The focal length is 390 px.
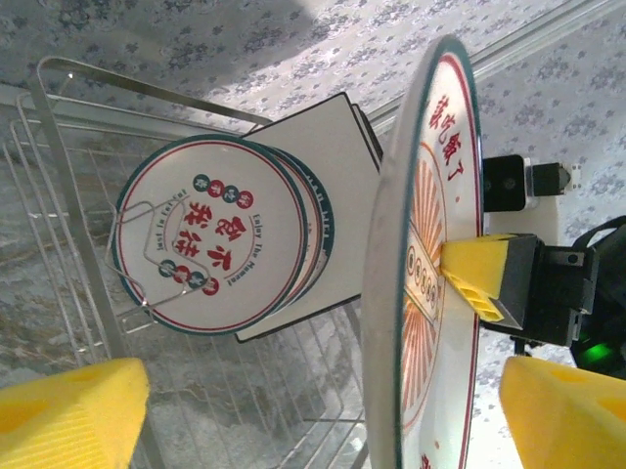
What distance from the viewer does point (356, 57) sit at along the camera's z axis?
56.1 cm

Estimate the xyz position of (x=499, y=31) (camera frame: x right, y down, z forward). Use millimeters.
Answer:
(316, -354, 661)

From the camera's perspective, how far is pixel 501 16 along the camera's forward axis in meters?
0.606

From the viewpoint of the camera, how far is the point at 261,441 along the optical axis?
1.413 ft

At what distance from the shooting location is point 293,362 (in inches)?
21.08

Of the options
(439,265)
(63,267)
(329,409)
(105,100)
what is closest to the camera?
(439,265)

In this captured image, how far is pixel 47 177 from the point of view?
33.6 centimetres

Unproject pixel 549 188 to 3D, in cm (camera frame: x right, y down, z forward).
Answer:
(16.4, -3.3, 27.0)

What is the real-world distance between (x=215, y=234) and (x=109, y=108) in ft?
0.602

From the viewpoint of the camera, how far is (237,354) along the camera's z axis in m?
0.450

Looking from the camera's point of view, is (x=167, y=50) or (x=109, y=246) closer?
(x=109, y=246)

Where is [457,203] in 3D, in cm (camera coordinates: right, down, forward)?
(8.0, -1.8, 22.0)

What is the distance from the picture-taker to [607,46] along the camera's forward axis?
654 mm

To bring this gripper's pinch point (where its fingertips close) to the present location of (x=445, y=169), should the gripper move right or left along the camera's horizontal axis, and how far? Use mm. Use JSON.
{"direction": "right", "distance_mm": 65}

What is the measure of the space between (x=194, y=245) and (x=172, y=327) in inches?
2.99

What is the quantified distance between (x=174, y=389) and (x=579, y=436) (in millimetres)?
366

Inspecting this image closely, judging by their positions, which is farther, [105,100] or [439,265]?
[105,100]

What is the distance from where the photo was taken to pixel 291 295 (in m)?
0.365

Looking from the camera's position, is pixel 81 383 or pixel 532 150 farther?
pixel 532 150

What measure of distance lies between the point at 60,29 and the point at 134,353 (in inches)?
11.32

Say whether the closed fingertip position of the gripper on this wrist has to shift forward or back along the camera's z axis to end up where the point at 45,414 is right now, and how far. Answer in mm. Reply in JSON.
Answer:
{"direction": "back", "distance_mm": 28}

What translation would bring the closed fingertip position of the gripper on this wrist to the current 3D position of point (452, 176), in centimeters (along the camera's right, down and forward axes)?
(7.1, -6.7, 11.4)

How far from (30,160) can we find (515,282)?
0.394 meters

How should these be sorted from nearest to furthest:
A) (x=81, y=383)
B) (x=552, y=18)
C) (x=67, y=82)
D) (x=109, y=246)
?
(x=81, y=383) → (x=109, y=246) → (x=67, y=82) → (x=552, y=18)

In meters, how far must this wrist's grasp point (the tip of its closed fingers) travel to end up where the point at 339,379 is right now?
0.561

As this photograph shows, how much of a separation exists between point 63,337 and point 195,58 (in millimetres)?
313

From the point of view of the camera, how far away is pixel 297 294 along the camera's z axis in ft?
1.247
